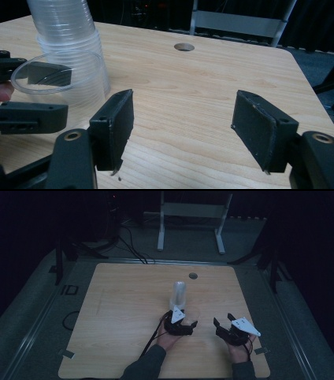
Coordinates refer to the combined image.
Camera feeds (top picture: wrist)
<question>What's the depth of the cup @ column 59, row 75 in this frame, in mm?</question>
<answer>Close to 193mm.</answer>
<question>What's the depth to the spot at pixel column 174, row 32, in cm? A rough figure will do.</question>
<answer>It's roughly 217cm from the lens.</answer>
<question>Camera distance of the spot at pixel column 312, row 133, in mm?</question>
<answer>63mm from the camera.</answer>
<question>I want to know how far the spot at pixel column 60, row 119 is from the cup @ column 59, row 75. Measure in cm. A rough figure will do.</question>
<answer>Roughly 9cm.</answer>
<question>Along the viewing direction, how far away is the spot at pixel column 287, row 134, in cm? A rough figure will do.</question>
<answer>Close to 7cm.</answer>
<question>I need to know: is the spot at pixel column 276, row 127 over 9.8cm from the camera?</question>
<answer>No.</answer>
